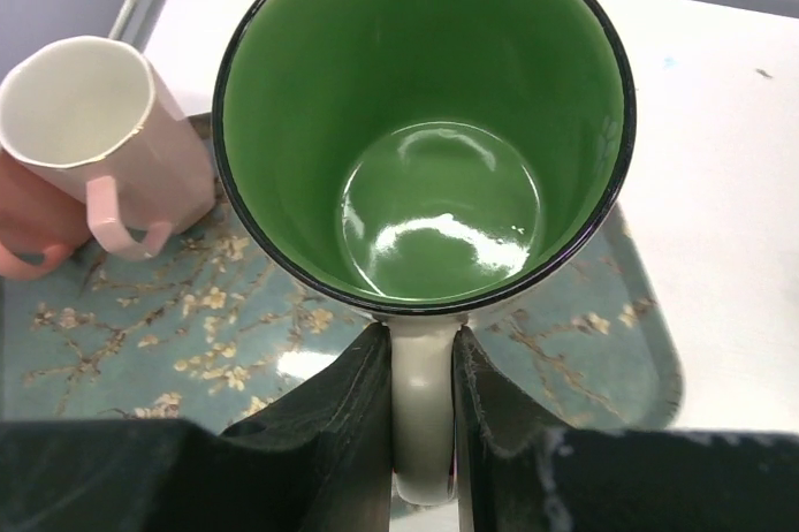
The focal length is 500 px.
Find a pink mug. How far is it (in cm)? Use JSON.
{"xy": [93, 127], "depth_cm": 30.1}
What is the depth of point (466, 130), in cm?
17.0
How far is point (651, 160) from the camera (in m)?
0.400
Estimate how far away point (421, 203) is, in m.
0.167
